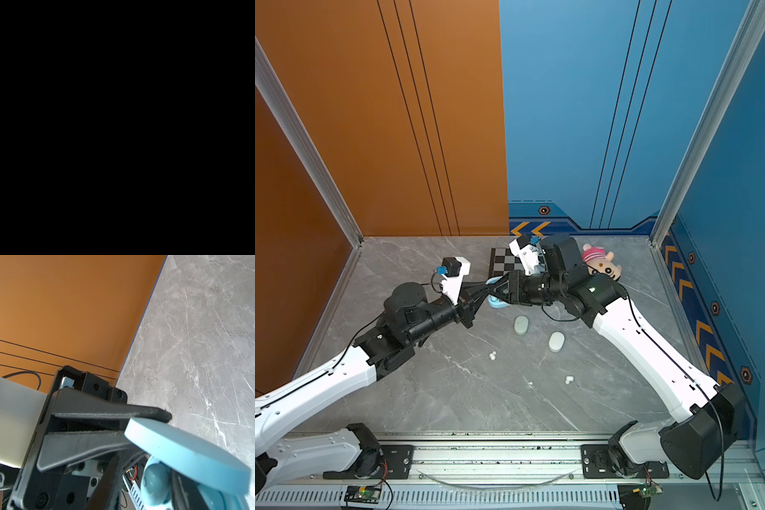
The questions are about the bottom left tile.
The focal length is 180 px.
### The pale blue earbud at (155, 483) is the target. How far do I shift sideways and vertically to align in cm?
Right by 0.6 centimetres; down by 0.4 centimetres.

